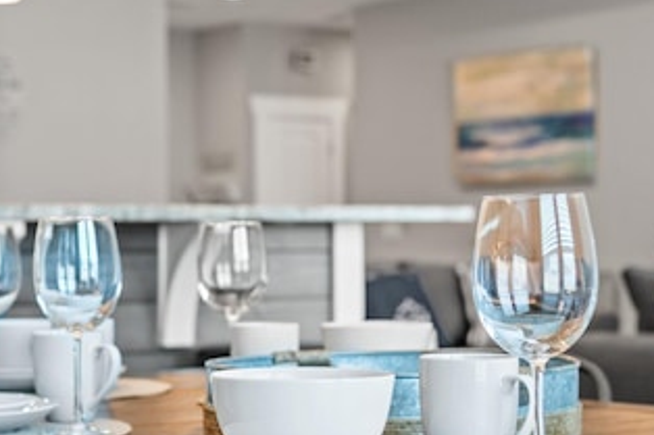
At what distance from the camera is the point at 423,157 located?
10.3m

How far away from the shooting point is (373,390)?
4.06ft

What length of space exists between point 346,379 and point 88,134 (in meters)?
7.20

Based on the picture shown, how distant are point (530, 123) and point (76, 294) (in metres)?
7.90

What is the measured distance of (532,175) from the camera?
9438 mm

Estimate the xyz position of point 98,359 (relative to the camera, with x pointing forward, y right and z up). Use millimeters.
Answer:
(2092, -291, -181)

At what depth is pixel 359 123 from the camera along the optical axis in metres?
10.7

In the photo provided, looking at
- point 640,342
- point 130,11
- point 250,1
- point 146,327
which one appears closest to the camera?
point 146,327

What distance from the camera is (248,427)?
123 centimetres

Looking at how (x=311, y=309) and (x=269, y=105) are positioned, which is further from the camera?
(x=269, y=105)

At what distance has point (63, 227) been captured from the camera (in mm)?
1735

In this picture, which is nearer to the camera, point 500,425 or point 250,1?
point 500,425

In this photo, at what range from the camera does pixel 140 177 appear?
8.43 metres

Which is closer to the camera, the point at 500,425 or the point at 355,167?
the point at 500,425

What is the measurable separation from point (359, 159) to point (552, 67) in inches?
72.5

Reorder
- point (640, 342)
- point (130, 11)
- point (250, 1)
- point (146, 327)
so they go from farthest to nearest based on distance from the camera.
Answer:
point (250, 1)
point (130, 11)
point (640, 342)
point (146, 327)

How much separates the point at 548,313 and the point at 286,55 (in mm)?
10539

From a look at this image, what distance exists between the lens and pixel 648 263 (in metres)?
8.81

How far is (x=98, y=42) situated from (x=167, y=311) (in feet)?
14.5

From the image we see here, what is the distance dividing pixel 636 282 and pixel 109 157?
3140mm

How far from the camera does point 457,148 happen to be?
994 centimetres

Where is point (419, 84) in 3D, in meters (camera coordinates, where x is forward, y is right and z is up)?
(10.28, 0.57, 0.82)

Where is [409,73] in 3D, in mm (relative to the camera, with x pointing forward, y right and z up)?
(10354, 509, 892)
